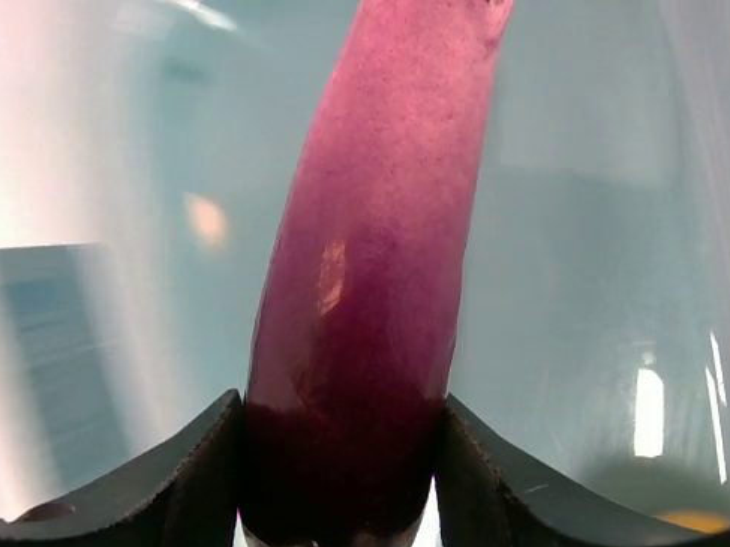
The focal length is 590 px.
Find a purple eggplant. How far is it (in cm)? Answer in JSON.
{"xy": [354, 337], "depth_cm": 12.1}
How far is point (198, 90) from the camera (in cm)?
23.0
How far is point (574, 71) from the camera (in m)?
0.192
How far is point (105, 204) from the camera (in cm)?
23.4
